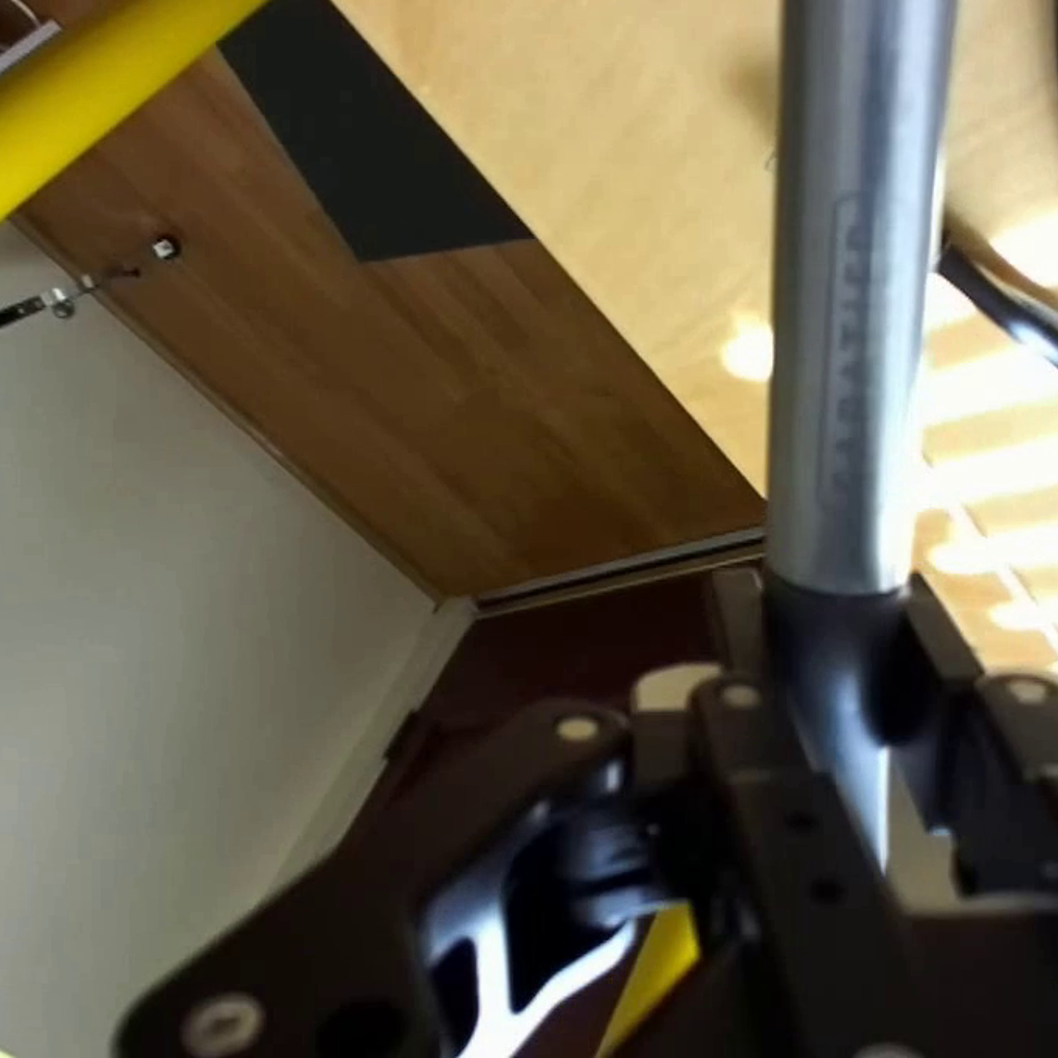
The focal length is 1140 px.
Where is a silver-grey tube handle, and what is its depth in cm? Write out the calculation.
Position in the image: (861, 298)
Endpoints: (774, 265), (932, 270)
Span in pixels = √((932 - 774)² + (270 - 265)²) = 158 px
Physical span ≈ 1.9 cm
Depth = focal length · physical span / span in pixels = 1140 · 1.9 / 158 = 13.7 cm
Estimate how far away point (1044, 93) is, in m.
0.217
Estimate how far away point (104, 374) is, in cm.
179.3
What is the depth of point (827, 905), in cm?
8.8
